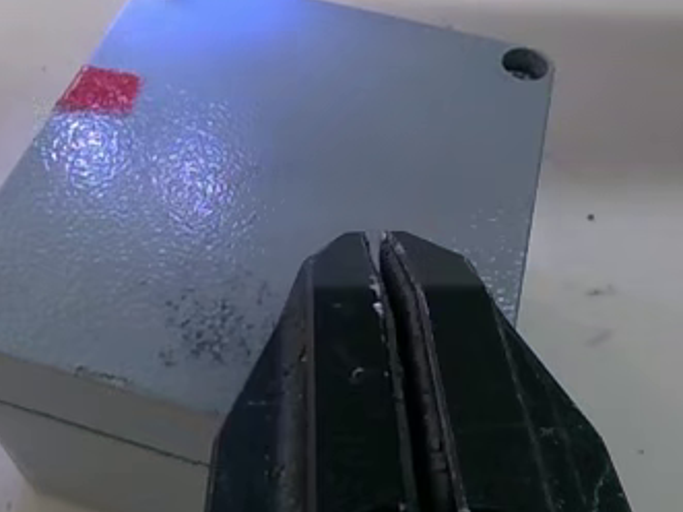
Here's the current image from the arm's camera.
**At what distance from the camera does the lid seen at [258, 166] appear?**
about 12.0 centimetres

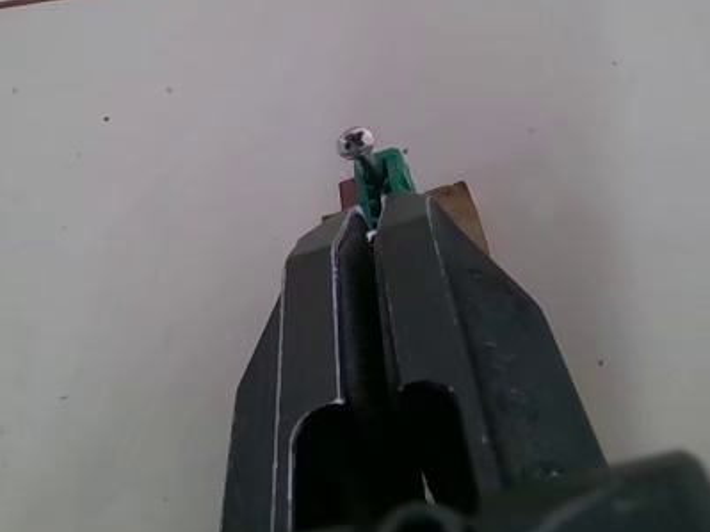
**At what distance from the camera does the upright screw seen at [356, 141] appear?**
about 11.0 centimetres

